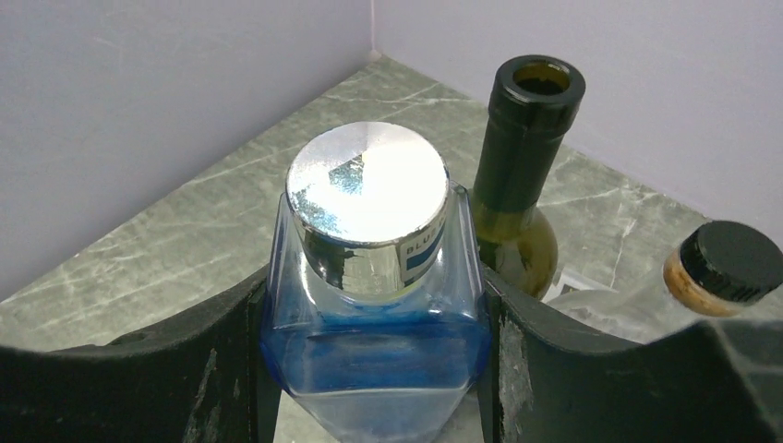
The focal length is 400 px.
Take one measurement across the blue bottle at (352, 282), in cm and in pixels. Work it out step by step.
Actual span ~ 5.9 cm
Endpoints: (267, 282), (482, 282)
Span in the image = 482 - 267 = 215 px
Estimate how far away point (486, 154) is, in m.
0.16
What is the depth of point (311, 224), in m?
0.08
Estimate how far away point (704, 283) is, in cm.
13.8
